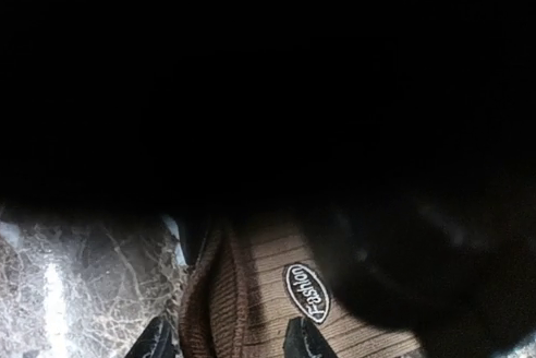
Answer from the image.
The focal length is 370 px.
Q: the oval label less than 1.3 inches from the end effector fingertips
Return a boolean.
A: False
